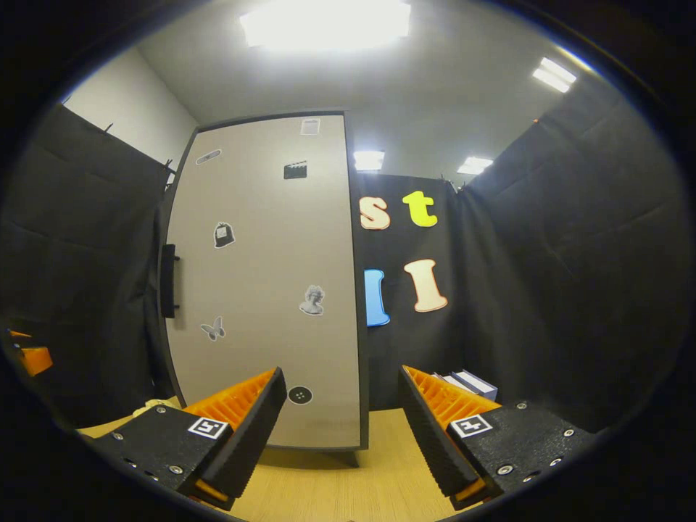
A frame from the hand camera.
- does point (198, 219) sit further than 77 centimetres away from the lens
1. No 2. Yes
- 1.
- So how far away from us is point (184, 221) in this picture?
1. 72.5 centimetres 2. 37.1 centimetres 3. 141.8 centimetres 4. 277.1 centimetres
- 2.
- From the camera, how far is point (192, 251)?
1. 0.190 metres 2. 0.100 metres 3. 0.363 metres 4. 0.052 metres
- 3.
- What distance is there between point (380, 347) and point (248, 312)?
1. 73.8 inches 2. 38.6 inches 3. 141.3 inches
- 2.
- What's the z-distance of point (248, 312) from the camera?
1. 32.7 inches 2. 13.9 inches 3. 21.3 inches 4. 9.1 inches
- 2.
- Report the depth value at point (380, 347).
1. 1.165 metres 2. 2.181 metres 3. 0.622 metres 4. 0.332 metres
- 1.
